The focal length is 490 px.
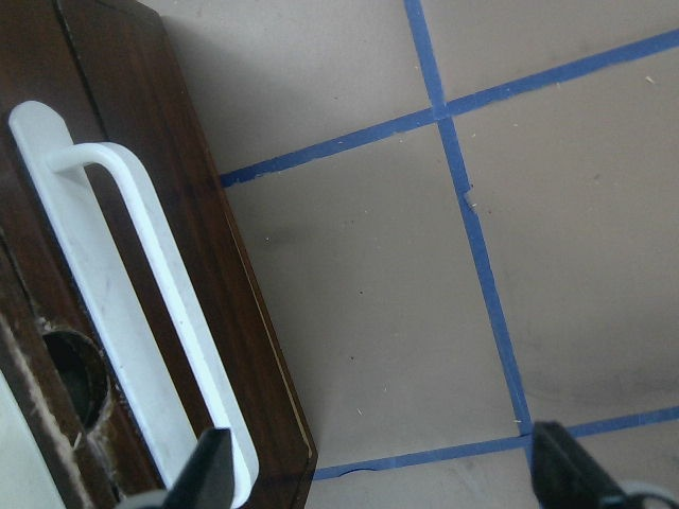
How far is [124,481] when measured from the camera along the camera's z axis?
7.50 inches

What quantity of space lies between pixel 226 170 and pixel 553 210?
0.734ft

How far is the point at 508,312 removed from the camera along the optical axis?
341 mm

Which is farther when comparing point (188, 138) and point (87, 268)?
point (188, 138)

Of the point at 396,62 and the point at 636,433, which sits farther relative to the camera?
the point at 636,433

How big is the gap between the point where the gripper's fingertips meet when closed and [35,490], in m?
0.114

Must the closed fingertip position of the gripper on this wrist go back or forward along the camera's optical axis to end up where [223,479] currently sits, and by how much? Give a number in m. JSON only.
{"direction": "back", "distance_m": 0.025}

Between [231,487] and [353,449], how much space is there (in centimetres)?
25.6

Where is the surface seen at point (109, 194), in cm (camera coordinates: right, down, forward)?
(-10.6, -2.6, 22.0)

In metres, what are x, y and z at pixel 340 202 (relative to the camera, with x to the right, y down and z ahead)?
(-0.004, -0.034, 0.341)

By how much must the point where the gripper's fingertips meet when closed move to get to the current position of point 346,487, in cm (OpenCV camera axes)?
(-1.0, 12.9, 23.3)

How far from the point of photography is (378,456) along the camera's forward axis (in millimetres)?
382

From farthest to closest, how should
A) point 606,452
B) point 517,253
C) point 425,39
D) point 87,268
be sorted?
1. point 606,452
2. point 517,253
3. point 425,39
4. point 87,268

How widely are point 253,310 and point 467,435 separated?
18.5 centimetres

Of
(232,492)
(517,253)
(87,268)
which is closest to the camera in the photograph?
(232,492)

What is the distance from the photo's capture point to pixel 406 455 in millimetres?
378

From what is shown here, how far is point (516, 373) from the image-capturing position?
13.78 inches

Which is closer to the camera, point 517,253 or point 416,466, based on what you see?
point 517,253

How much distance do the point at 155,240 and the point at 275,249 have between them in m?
0.166

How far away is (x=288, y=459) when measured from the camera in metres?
0.335

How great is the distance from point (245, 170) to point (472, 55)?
0.551 feet

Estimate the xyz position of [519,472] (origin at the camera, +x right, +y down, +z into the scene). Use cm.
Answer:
(13.0, 16.6, 36.7)

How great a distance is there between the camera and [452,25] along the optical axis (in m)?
0.305

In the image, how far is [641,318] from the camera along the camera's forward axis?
1.078 ft

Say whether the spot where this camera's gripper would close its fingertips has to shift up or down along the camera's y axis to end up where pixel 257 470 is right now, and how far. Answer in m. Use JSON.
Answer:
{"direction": "down", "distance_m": 0.038}

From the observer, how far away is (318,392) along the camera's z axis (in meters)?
0.377

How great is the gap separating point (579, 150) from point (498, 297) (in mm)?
109
